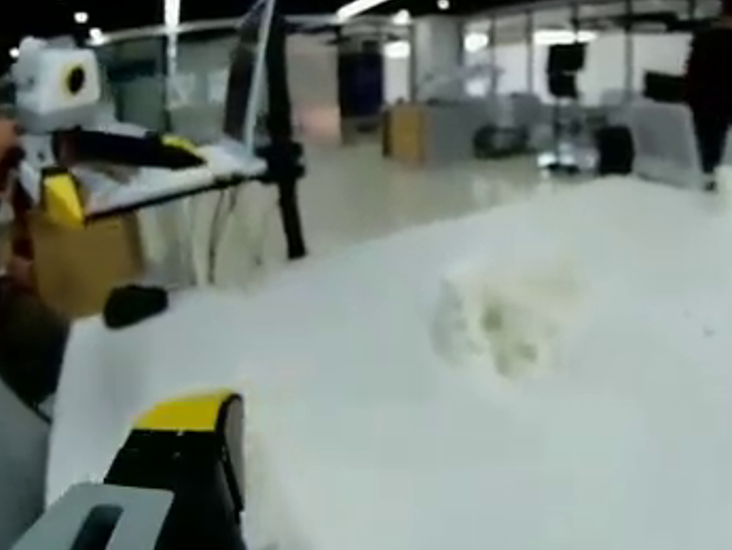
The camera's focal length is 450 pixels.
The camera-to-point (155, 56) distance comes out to 5436 millimetres.
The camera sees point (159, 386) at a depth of 404 millimetres.
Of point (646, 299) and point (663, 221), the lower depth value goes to point (646, 299).
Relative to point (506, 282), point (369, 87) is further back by 5491 millimetres.
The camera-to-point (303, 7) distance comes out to 5665 millimetres.
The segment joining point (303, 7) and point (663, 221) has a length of 6419 millimetres.
